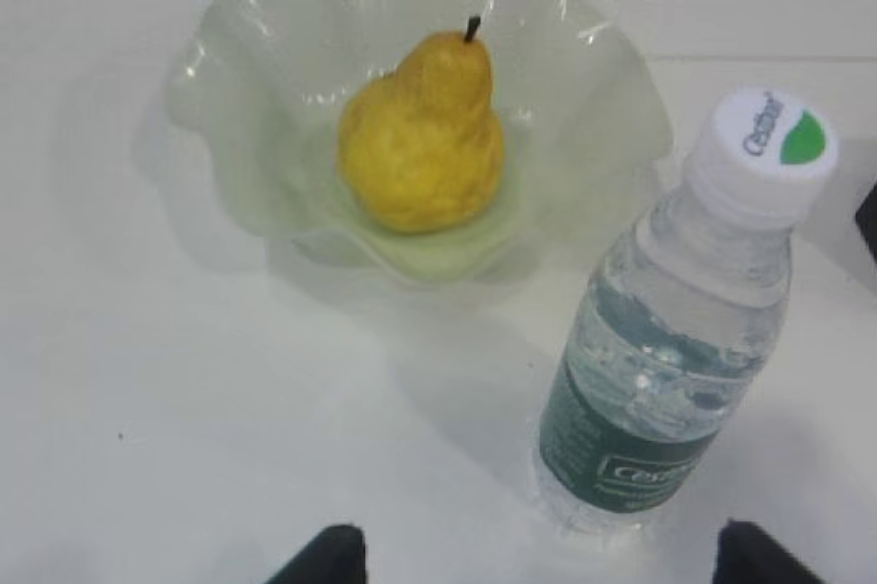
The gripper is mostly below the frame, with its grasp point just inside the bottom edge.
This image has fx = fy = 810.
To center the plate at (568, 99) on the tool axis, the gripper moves 1.7 cm to the right and 5.1 cm up.
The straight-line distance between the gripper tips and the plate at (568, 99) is 35.1 cm.
